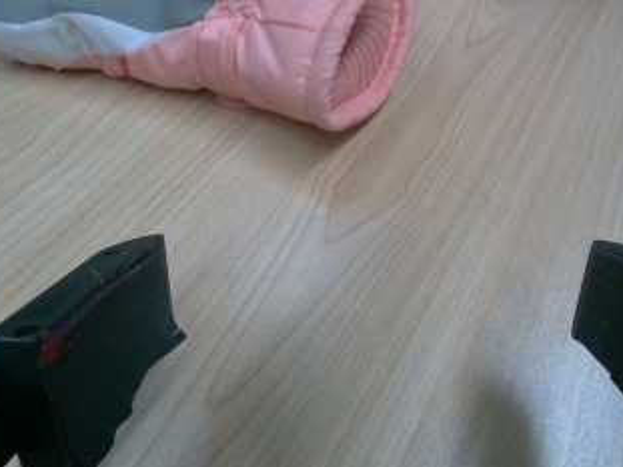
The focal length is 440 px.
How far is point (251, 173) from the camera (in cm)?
15.6
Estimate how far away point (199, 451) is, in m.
0.101
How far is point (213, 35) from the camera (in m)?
0.153
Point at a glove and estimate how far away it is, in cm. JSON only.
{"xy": [295, 57], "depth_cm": 14.0}
